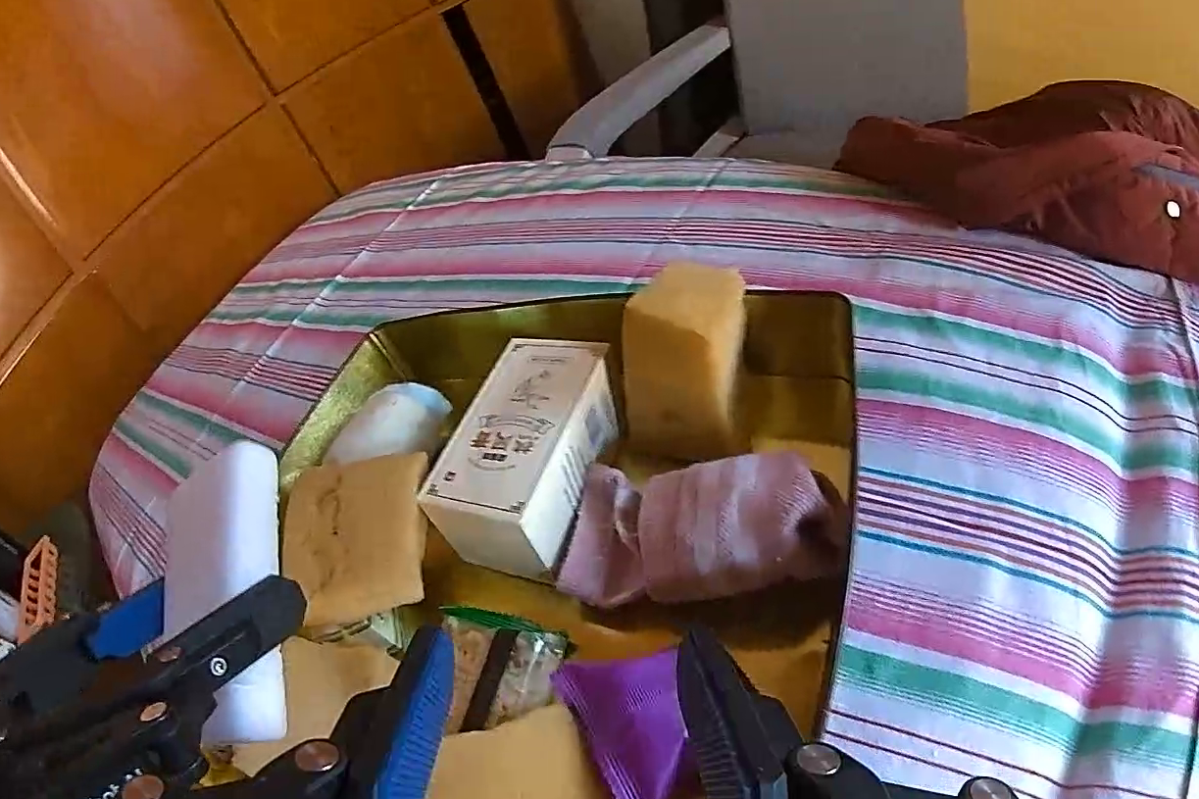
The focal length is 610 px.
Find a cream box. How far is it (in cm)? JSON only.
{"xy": [535, 454], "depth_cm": 22.9}
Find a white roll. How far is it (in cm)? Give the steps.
Pixel: (393, 420)
Edge pixels: (340, 427), (450, 414)
Apparent size = √((450 − 340)² + (427 − 414)²) = 111 px
Actual size ≈ 5.8 cm
Distance from the camera = focal length × actual size / apparent size = 610 × 5.8 / 111 = 31.9 cm
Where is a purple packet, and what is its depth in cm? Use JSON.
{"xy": [628, 728], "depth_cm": 16.7}
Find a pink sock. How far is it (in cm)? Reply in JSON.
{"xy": [712, 523], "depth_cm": 19.5}
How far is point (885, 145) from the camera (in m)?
0.307
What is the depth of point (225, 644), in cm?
13.7
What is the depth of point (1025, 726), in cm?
14.9
